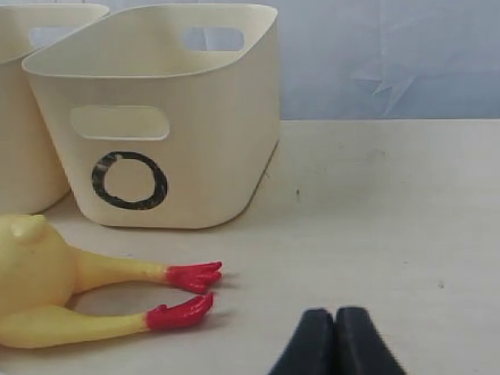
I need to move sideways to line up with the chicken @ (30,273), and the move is 0.193 metres to the left.
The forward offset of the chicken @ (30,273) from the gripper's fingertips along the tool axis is 0.225 metres.
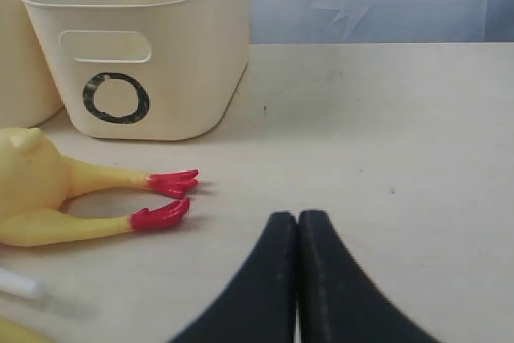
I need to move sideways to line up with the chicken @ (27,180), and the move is 0.193 metres to the left.
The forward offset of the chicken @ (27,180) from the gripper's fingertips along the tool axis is 0.225 metres.
